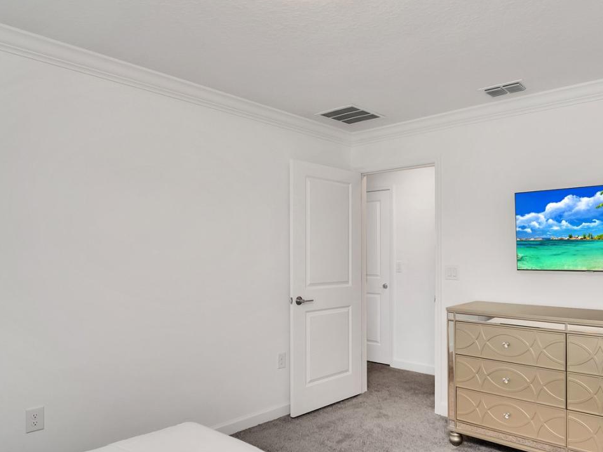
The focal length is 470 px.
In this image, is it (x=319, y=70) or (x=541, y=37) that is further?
(x=319, y=70)

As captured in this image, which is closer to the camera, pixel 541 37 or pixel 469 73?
pixel 541 37

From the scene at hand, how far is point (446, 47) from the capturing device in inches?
101

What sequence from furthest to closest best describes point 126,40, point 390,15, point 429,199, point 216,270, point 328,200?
point 429,199 > point 328,200 > point 216,270 > point 126,40 > point 390,15

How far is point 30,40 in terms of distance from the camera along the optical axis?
110 inches

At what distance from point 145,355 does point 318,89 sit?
2097mm

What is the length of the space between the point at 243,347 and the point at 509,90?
2.71 meters

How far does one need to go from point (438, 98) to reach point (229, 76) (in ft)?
4.81

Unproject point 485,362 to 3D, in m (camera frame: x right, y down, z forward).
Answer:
(1.23, 0.91, 2.92)

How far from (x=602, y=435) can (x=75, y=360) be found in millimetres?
3043

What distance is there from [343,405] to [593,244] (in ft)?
8.07

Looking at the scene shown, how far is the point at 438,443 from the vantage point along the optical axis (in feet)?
10.2

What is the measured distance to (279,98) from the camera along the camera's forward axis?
11.8ft

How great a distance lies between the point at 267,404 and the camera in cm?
376

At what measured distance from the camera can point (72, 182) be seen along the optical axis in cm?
295

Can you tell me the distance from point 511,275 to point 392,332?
2264mm

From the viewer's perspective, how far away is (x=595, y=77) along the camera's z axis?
282 cm

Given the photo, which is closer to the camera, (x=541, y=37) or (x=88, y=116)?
(x=541, y=37)

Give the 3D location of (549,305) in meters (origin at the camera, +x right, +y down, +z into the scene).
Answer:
(1.77, 0.56, 3.06)

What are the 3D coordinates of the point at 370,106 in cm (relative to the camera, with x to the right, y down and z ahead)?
(55, -92, 365)

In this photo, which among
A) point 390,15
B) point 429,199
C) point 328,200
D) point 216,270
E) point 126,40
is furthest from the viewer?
point 429,199

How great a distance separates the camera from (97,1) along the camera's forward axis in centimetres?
239

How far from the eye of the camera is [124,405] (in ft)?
9.97
